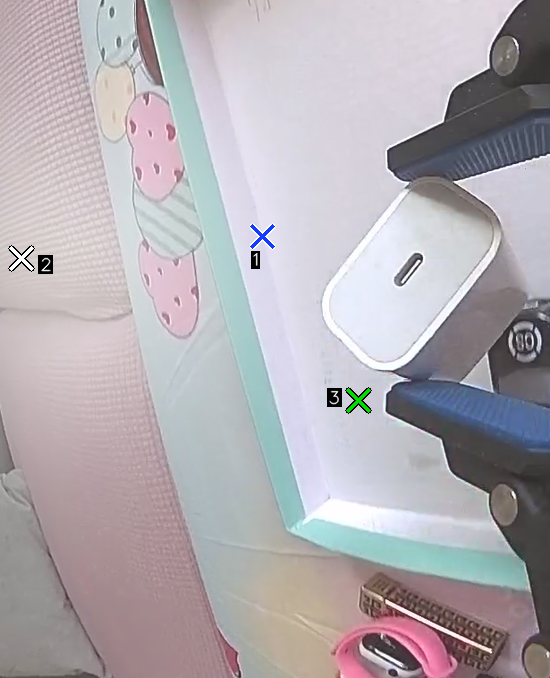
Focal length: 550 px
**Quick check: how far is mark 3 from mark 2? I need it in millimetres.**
442 mm

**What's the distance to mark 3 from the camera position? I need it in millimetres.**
238 mm

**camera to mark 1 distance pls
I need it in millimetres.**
247 mm

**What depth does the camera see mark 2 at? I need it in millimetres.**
537 mm

